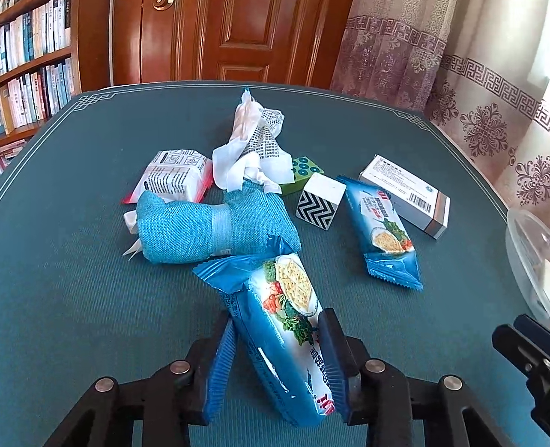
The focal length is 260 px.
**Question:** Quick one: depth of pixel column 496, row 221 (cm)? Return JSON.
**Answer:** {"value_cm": 28.8}

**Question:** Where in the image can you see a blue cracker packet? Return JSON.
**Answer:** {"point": [282, 324]}

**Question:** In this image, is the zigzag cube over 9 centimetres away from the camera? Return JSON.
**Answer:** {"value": true}

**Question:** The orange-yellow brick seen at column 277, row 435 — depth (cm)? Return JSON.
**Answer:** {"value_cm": null}

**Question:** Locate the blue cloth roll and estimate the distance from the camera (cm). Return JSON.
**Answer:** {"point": [209, 227], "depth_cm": 16.0}

